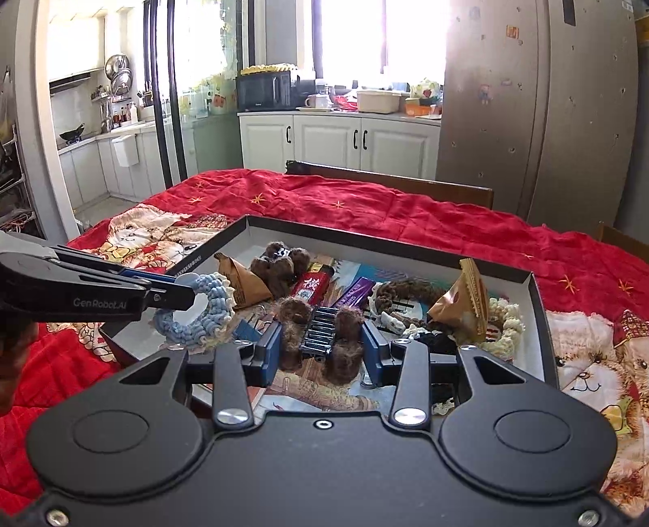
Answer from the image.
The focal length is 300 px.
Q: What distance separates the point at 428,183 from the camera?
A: 0.56 meters
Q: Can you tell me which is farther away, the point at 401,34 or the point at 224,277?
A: the point at 401,34
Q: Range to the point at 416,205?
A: 0.46 meters
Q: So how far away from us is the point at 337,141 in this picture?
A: 1.71 meters
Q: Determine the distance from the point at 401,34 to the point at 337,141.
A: 0.94 meters
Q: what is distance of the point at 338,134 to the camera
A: 1.69 meters
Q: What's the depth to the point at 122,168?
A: 2.56 meters
